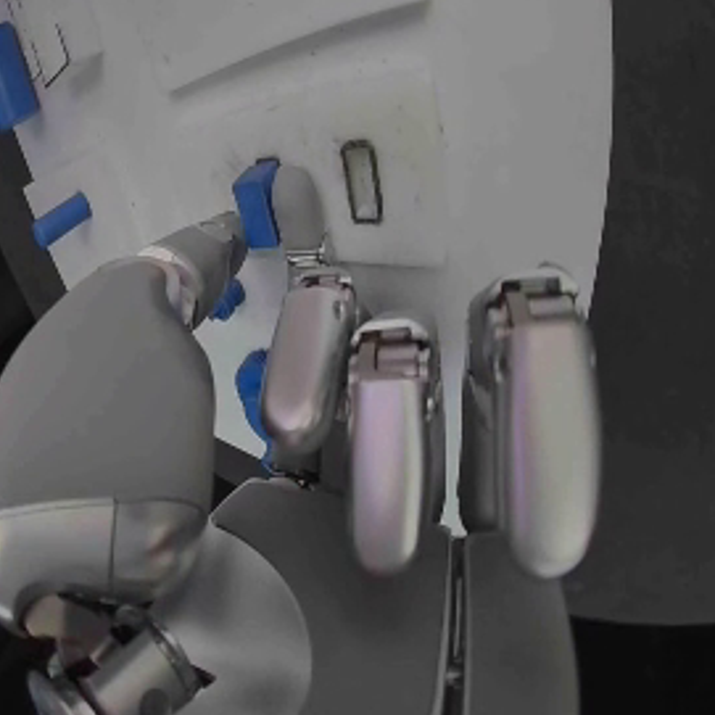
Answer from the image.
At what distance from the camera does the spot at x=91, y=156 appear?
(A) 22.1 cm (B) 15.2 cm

B

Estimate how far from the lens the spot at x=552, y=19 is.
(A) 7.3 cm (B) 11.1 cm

A

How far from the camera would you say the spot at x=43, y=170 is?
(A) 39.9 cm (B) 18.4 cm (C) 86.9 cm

B

